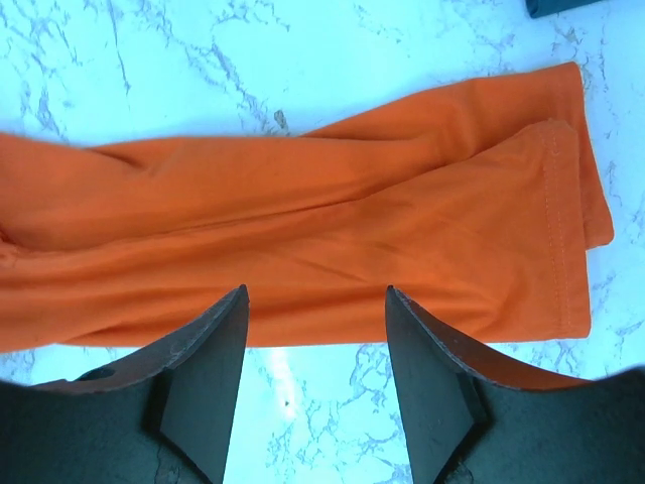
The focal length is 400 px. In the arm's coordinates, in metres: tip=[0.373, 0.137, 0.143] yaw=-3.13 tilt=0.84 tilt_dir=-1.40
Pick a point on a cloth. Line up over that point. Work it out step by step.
Cloth: pixel (456, 194)
Going straight down, the gripper lands at: (346, 268)
Gap right in the picture ≈ 0.069 m
Gap up in the picture ≈ 0.047 m
Picture right, in the arm's axes = (cos(yaw), sin(yaw)) = (cos(-3.13), sin(-3.13)) = (-1.000, -0.012)
Picture up, in the arm's axes = (-sin(yaw), cos(yaw)) = (0.012, -1.000)
Move = gap right × picture right + gap up × picture up = 0.069 × (-1.000, -0.012) + 0.047 × (0.012, -1.000) = (-0.068, -0.048) m
Goal = tip + move = (0.373, 0.137) + (-0.068, -0.048) = (0.305, 0.089) m
Distance to move = √((-0.068)² + (-0.048)²) = 0.083 m
Lined up to begin with (within 0.02 m)? 0.083 ≥ 0.02, so no
